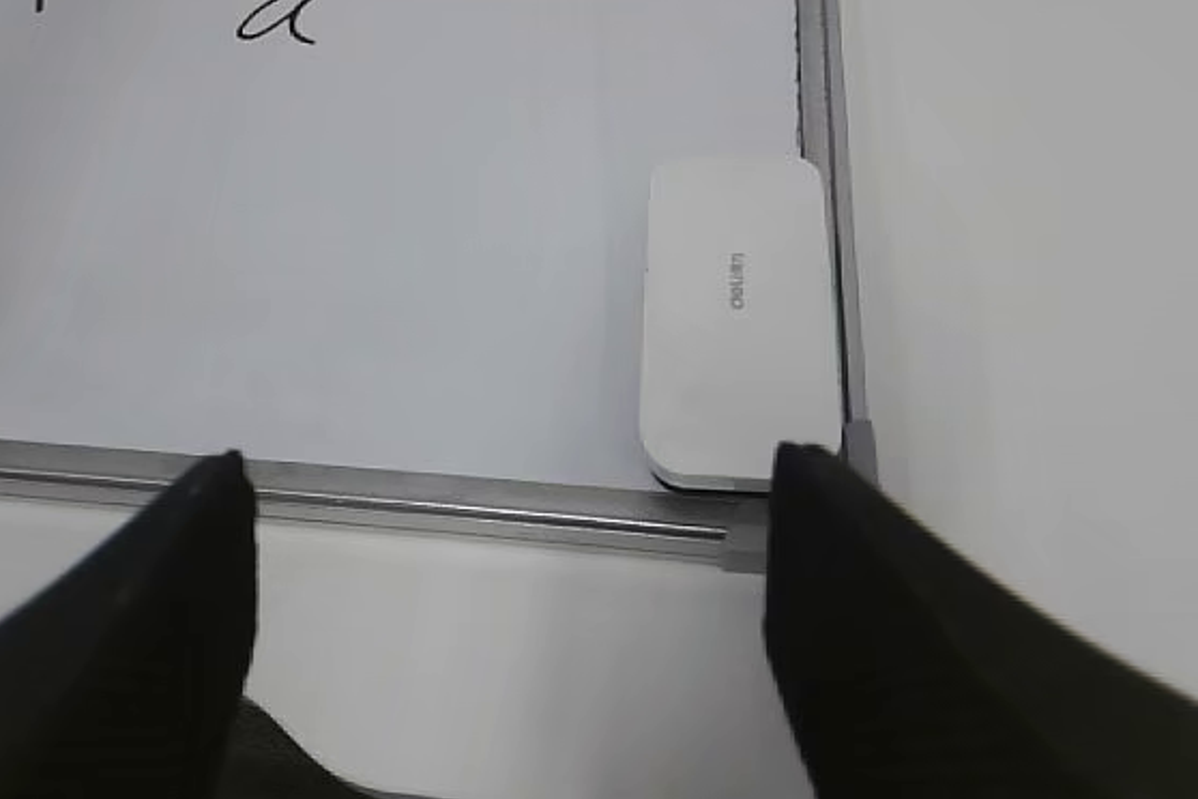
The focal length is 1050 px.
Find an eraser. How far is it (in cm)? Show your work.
Position in the image: (737, 323)
Opposite edges: (643, 327), (836, 319)
Apparent size = sqrt((836 - 643)^2 + (327 - 319)^2) = 193 px
Actual size ≈ 6.3 cm
Distance = focal length * actual size / apparent size = 1050 * 6.3 / 193 = 34.3 cm
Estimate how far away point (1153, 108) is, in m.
0.43
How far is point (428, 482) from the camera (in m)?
0.36
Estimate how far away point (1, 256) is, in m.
0.44
